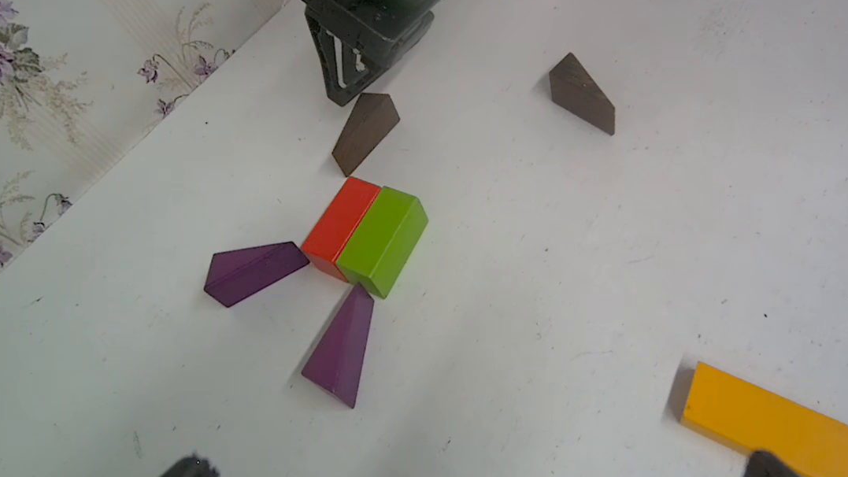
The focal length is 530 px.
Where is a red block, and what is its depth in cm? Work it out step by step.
Position in the image: (341, 218)
Endpoints: (322, 270), (355, 178)
Span in pixels = √((355 - 322)² + (270 - 178)²) = 98 px
Physical span ≈ 6.3 cm
Depth = focal length · physical span / span in pixels = 530 · 6.3 / 98 = 34.1 cm
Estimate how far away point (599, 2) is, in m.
0.473
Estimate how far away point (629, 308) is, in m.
0.313
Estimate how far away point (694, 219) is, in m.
0.337
